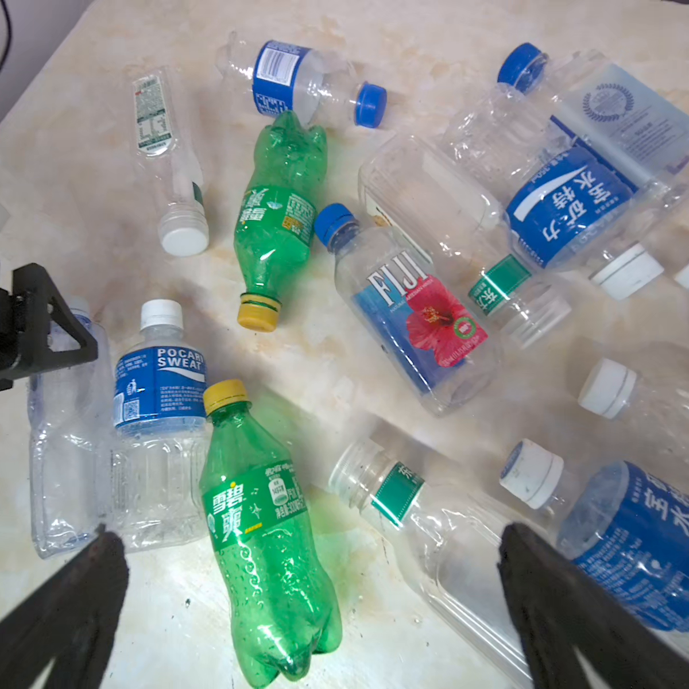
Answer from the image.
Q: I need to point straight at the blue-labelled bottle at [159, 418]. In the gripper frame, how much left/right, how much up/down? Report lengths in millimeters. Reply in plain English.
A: The in-plane displacement from the gripper axis to the blue-labelled bottle at [159, 418] amounts to 97 mm left and 75 mm down.
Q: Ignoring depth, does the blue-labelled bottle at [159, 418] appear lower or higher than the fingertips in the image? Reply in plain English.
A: The blue-labelled bottle at [159, 418] is higher in the image.
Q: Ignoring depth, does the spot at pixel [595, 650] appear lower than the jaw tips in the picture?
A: Yes.
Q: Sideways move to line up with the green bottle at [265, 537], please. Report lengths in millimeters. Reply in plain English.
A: The left/right gap between the gripper fingers and the green bottle at [265, 537] measures 24 mm left.
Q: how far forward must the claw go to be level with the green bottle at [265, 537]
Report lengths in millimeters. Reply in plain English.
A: The forward offset of the green bottle at [265, 537] from the gripper's fingertips along the gripper's pointing direction is 83 mm.
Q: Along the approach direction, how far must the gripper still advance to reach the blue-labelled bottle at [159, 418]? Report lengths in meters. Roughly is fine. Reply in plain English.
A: The axial distance from the jaws to the blue-labelled bottle at [159, 418] is 0.14 m.
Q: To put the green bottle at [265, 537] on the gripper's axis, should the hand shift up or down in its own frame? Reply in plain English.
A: In the gripper's frame, pointing straight at the green bottle at [265, 537] requires the gripper to move down.
